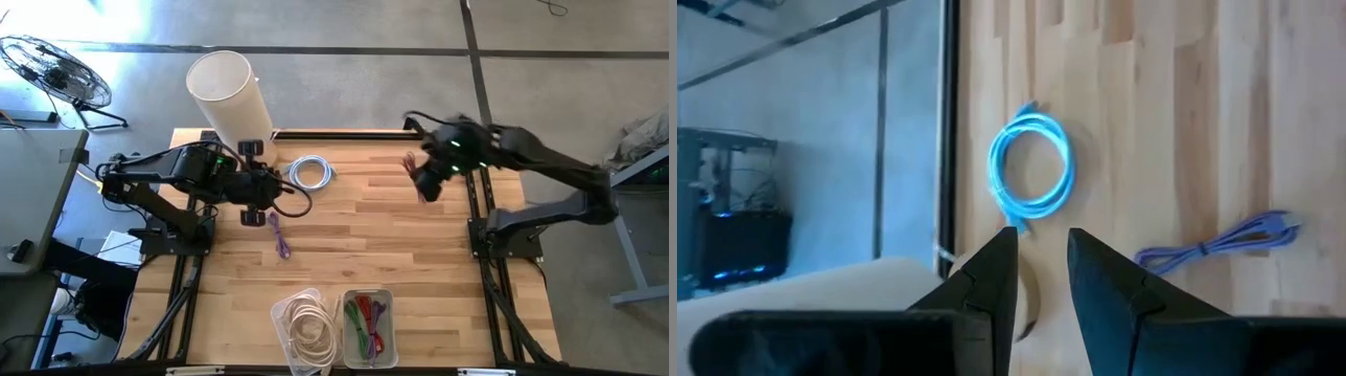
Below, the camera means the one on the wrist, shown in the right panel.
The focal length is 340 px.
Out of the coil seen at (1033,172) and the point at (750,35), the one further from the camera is the point at (750,35).
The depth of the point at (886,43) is 2046 mm.
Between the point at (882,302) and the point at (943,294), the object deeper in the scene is the point at (882,302).
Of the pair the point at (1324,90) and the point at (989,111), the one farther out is the point at (989,111).
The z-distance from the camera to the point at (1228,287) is 349 mm.
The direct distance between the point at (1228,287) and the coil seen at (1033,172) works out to 266 mm.
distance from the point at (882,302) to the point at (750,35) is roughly 3814 mm
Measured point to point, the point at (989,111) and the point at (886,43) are 1866 mm apart.
